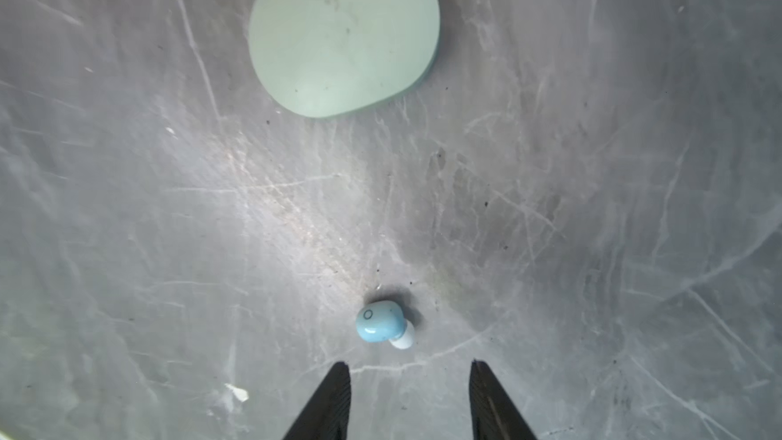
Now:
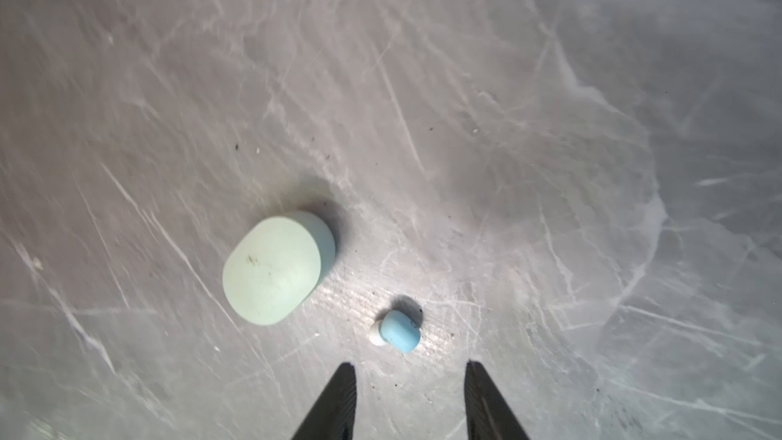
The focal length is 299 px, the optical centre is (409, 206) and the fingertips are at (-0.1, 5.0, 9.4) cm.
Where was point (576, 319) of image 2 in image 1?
[641, 285]
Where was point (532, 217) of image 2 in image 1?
[671, 154]
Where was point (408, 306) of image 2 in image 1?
[474, 192]
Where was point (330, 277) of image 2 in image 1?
[394, 107]
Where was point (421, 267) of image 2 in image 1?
[516, 151]
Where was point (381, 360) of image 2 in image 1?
[405, 242]
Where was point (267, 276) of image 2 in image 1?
[343, 34]
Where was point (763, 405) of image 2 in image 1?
[736, 422]
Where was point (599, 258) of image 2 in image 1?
[703, 232]
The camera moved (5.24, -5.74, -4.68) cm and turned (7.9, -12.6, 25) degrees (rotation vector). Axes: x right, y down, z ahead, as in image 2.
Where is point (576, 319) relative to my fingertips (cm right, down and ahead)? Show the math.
Same point in image 1: (641, 285)
Lens distortion: small
Corrected for the turn = (641, 285) rotated by (-7.9, 12.6, -25) degrees = (805, 201)
Disparity in x = 805 - 576 = 229 px
Pixels from centre = 805 - 409 = 396 px
Depth = (focal length * move right - pixels from centre * move ahead) / disparity = (299 * 5.24 - 396 * (-4.68)) / 229 = (1566.76 - (-1853.28)) / 229 = 3420.04 / 229 = 14.9 cm
Right of the camera ≈ 8.3 cm
Down from the camera ≈ 5.3 cm
From the fingertips = (right, down, depth) - fingertips = (8.3, 5.3, 14.9) - (-0.1, 5.0, 9.4) = (8.4, 0.3, 5.5) cm
Is that point where the fingertips would close? no
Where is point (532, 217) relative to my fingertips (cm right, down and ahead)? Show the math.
Same point in image 1: (671, 154)
Lens distortion: small
Corrected for the turn = (671, 154) rotated by (-7.9, 12.6, -25) degrees = (745, 46)
Disparity in x = 745 - 532 = 213 px
Pixels from centre = 745 - 409 = 336 px
Depth = (focal length * move right - pixels from centre * move ahead) / disparity = (299 * 5.24 - 336 * (-4.68)) / 213 = (1566.76 - (-1572.48)) / 213 = 3139.24 / 213 = 14.7 cm
Right of the camera = (x - centre x) * depth / focal length = (532 - 409) * 14.7 / 299 = 6.0 cm
Down from the camera = (y - centre y) * depth / focal length = (217 - 206) * 14.7 / 299 = 0.5 cm
From the fingertips = (right, down, depth) - fingertips = (6.0, 0.5, 14.7) - (-0.1, 5.0, 9.4) = (6.1, -4.5, 5.3) cm
Is that point where the fingertips would close? no
